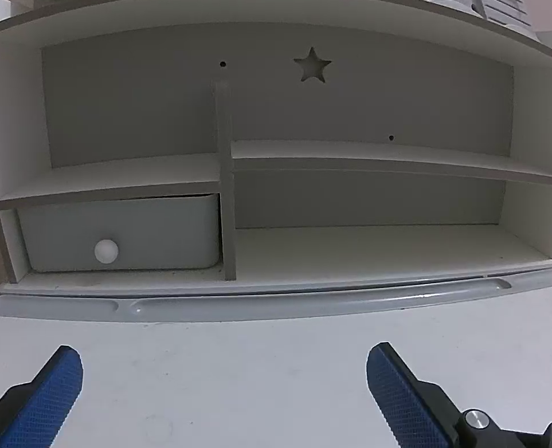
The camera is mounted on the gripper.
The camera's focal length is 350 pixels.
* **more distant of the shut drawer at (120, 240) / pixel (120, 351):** the shut drawer at (120, 240)
